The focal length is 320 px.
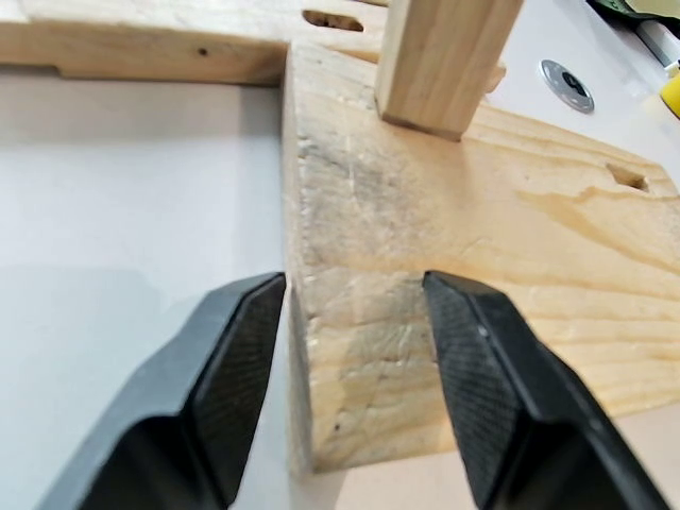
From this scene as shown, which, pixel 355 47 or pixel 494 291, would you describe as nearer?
pixel 494 291

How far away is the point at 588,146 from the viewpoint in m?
0.189

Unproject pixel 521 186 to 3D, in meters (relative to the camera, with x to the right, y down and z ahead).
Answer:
(0.080, -0.038, 0.148)

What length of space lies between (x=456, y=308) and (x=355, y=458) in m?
0.046

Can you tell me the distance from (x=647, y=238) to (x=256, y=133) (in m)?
0.209

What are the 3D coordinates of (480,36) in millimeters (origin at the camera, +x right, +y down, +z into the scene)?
(49, -86, 118)

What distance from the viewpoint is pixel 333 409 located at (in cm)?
8.4

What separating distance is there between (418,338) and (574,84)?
33.8 centimetres

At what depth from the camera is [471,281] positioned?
0.086 metres

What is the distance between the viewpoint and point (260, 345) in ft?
0.257

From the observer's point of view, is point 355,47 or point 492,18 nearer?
point 492,18

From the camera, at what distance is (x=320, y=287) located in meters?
0.094

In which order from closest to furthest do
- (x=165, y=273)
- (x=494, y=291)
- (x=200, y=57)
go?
(x=494, y=291)
(x=165, y=273)
(x=200, y=57)

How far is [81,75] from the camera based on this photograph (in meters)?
0.128

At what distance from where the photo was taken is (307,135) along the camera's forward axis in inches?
4.48

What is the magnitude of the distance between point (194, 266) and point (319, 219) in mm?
50

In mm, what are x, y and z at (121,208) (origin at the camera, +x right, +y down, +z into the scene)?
(-81, -22, 116)

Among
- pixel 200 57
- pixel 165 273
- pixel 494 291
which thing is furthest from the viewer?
pixel 200 57

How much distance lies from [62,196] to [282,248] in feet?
0.250

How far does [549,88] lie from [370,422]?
0.326m

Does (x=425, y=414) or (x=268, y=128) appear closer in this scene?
(x=425, y=414)

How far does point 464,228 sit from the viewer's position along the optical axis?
0.404 feet

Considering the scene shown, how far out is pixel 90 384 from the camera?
0.094m
